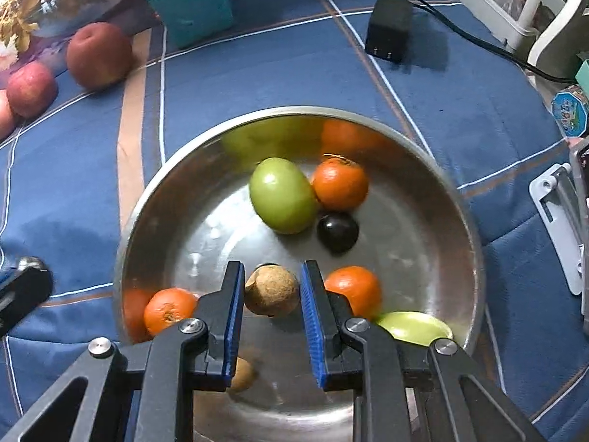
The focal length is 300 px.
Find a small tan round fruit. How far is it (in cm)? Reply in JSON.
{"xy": [271, 287], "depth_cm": 12.0}
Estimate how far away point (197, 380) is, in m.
0.064
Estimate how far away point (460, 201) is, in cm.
16.0
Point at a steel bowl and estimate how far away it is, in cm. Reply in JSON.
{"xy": [193, 220], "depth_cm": 21.3}
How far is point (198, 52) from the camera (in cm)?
28.4
